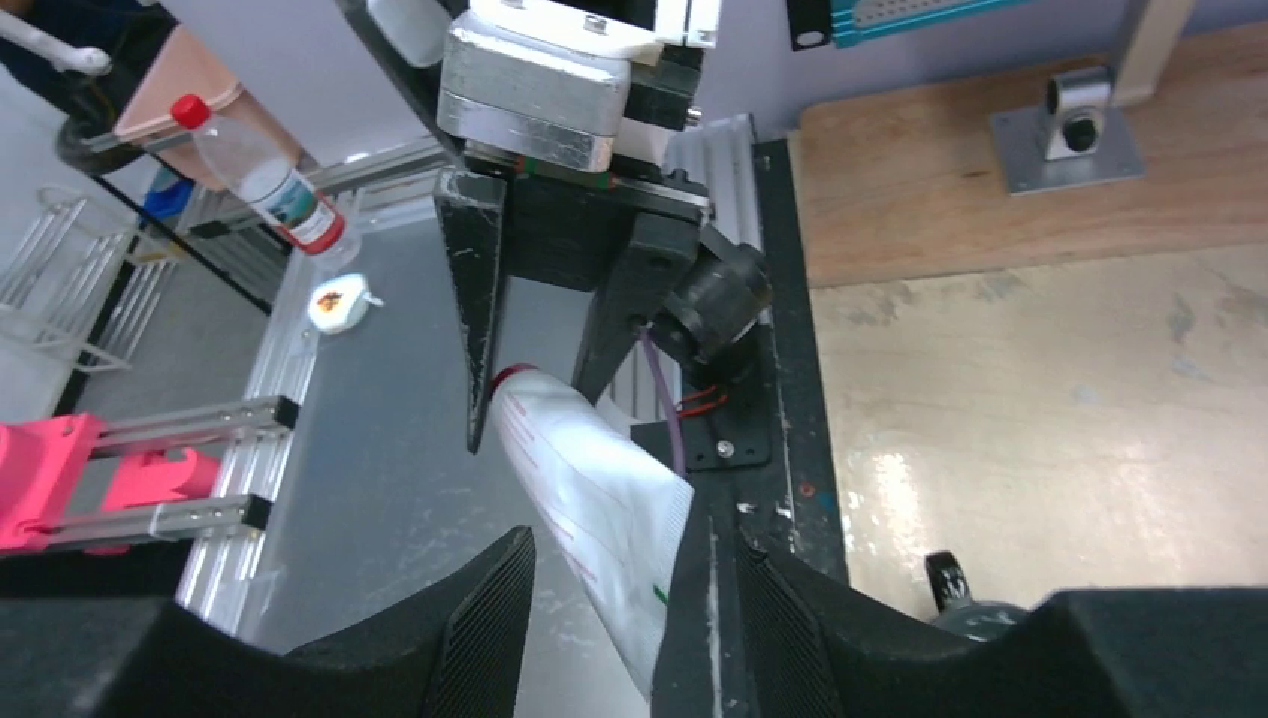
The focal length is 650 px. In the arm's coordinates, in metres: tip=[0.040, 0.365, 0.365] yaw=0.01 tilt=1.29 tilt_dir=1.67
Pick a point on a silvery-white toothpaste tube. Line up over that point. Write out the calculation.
Silvery-white toothpaste tube: pixel (609, 494)
Going straight down, the gripper lands at: (635, 527)
Error right in the picture ≈ -0.007 m
Error up in the picture ≈ 0.010 m
Picture right, in the arm's axes = (cos(yaw), sin(yaw)) = (cos(0.01), sin(0.01)) = (1.000, 0.010)
Picture up, in the arm's axes = (-sin(yaw), cos(yaw)) = (-0.010, 1.000)
Move = error right · picture right + error up · picture up = -0.007 · (1.000, 0.010) + 0.010 · (-0.010, 1.000) = (-0.007, 0.010) m
Target = tip + move = (0.040, 0.365) + (-0.007, 0.010) = (0.033, 0.375) m
Length of the move = √((-0.007)² + 0.010²) = 0.012 m
Lined up before moving (within 0.02 m)? 0.012 < 0.02, so yes
